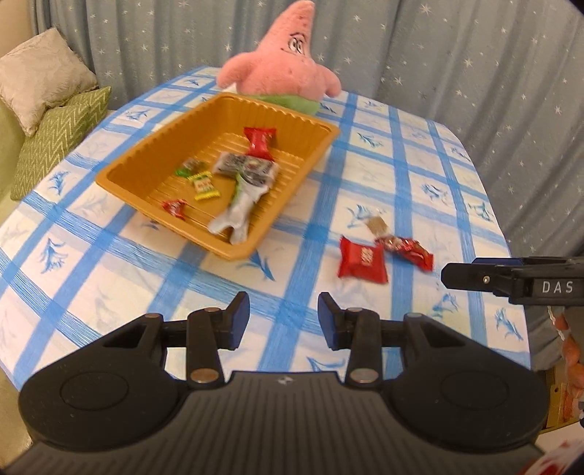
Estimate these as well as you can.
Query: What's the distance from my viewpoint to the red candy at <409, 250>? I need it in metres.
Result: 0.303 metres
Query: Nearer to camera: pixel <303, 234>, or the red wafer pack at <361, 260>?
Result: the red wafer pack at <361, 260>
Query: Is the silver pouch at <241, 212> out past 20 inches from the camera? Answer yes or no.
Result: no
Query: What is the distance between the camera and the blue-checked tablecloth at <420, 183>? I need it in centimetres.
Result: 43.1 centimetres
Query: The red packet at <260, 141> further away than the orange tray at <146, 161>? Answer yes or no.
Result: yes
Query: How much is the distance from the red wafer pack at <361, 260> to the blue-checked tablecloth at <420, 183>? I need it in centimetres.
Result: 24.5 centimetres
